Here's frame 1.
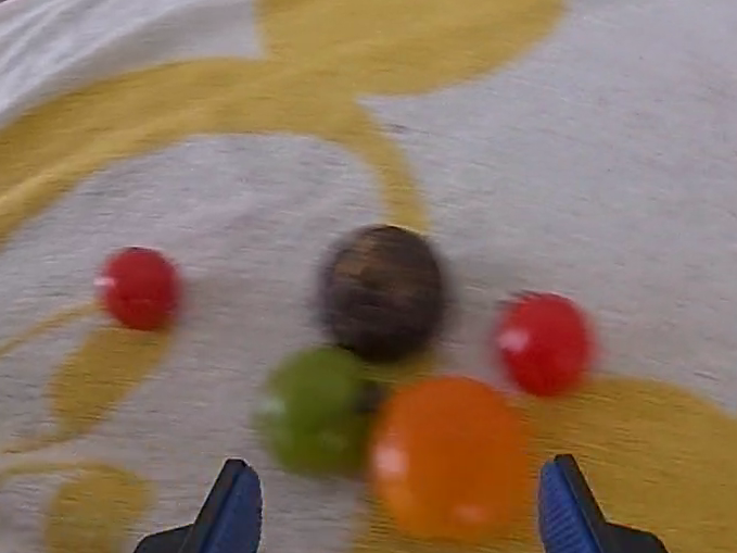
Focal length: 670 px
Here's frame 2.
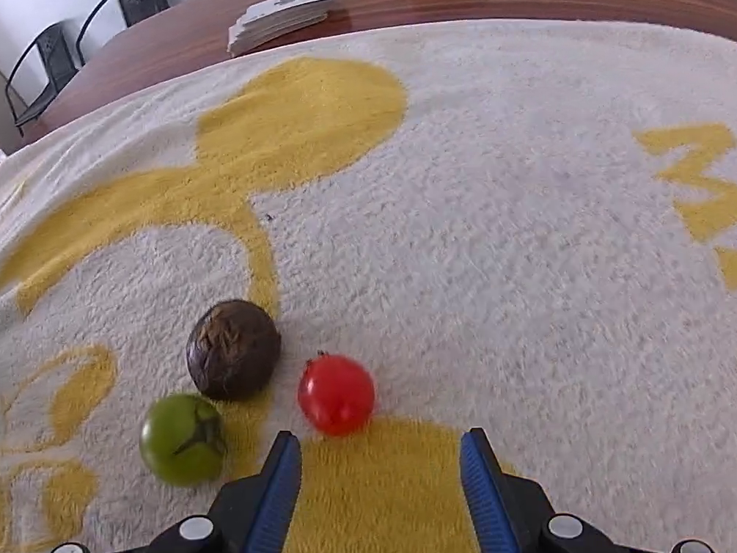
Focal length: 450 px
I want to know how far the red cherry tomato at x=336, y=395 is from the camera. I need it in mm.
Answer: 143 mm.
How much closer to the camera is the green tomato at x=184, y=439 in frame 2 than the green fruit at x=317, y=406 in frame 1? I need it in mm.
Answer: 21 mm.
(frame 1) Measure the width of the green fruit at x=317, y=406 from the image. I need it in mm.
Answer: 28 mm.
